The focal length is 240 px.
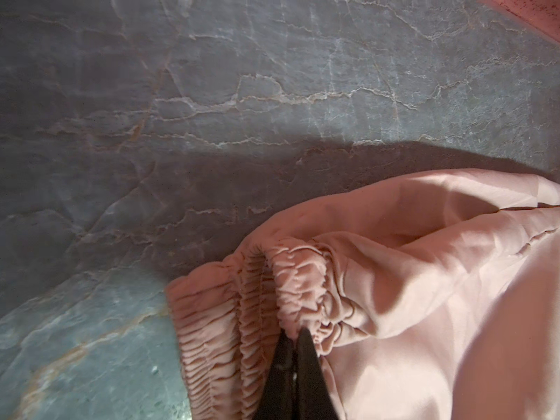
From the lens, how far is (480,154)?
25.7 centimetres

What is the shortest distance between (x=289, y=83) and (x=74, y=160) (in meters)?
0.127

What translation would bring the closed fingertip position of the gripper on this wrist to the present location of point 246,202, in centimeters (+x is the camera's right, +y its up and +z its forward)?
(-2.6, 5.5, 5.5)

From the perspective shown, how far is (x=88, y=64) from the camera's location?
12.0cm

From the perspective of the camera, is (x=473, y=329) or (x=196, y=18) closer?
(x=196, y=18)

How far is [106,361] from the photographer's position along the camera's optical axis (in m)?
0.121

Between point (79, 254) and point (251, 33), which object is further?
point (251, 33)

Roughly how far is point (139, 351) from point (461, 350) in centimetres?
26.1

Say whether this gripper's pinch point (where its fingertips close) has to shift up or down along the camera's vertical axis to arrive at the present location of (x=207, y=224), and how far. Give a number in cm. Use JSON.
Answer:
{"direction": "up", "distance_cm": 4.2}

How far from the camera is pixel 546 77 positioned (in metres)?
0.332

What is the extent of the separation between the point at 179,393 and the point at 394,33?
0.297 meters

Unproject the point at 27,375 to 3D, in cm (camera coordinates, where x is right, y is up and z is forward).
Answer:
(-11.0, -6.7, 11.0)

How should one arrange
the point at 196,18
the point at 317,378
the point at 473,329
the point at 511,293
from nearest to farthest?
1. the point at 317,378
2. the point at 196,18
3. the point at 473,329
4. the point at 511,293

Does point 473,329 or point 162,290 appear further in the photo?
point 473,329

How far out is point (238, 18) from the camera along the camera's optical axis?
149 mm

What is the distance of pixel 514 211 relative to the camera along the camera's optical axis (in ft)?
0.774

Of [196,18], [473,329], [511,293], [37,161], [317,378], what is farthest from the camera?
[511,293]

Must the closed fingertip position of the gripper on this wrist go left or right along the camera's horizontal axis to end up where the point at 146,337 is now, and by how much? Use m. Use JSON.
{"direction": "left", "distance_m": 0.074}

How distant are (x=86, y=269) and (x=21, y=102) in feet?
0.244

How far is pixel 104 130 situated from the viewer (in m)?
0.122

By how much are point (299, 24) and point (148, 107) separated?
0.116 meters

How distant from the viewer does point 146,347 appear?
0.128 m

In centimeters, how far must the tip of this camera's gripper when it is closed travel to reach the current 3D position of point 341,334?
3.8

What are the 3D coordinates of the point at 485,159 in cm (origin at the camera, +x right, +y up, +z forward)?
(24.3, 5.5, 26.2)

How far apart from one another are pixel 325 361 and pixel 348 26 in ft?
0.727

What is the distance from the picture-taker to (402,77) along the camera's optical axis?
0.680 ft

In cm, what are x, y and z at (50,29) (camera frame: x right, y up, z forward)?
(-10.4, 7.7, 11.4)
